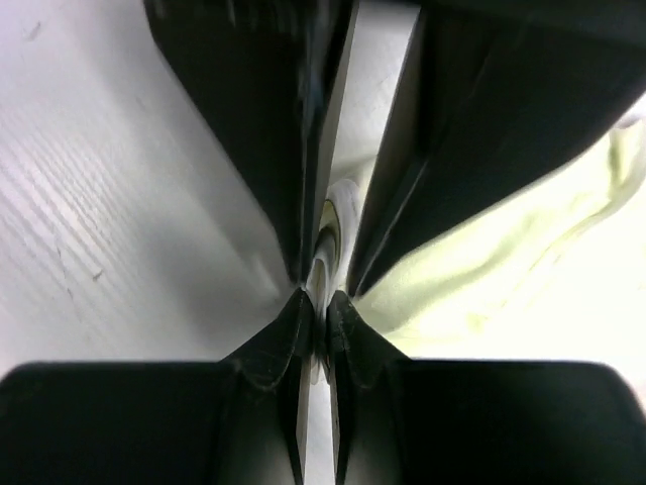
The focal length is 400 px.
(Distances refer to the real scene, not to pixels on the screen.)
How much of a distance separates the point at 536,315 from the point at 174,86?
194 millimetres

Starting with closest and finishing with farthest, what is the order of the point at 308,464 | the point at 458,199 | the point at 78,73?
the point at 458,199 < the point at 78,73 < the point at 308,464

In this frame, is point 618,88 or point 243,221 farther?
point 243,221

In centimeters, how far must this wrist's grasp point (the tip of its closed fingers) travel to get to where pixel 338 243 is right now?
2.1

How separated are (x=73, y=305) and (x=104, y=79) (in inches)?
2.84

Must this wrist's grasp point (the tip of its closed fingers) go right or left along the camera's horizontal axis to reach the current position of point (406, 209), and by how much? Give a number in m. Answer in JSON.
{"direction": "right", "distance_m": 0.019}

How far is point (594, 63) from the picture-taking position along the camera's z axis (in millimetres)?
45

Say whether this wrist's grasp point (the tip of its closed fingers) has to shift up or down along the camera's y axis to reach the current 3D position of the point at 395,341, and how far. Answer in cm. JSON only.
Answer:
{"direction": "down", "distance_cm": 2.5}

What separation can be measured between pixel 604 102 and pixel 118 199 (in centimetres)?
12.7

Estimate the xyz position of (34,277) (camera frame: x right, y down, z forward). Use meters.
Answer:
(-0.090, 0.011, 0.123)

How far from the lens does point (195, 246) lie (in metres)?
0.138

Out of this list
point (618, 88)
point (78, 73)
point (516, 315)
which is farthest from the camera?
point (516, 315)

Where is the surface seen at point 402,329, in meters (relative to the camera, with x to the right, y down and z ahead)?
(0.036, 0.039, 0.174)

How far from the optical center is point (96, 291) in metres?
0.130

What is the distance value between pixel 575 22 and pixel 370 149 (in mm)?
112

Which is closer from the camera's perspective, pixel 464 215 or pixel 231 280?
pixel 464 215

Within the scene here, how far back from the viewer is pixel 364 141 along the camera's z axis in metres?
0.152

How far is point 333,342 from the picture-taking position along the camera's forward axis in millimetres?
93

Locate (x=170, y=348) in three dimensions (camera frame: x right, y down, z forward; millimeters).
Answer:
(-54, 38, 141)

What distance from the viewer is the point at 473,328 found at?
0.188 m

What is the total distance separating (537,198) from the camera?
7.33 inches

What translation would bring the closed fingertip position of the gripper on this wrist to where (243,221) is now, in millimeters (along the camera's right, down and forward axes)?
(-25, -26, -7)

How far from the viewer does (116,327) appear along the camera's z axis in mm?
134

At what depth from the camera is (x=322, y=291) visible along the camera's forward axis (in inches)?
5.88

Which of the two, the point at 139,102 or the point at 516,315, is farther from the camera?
the point at 516,315
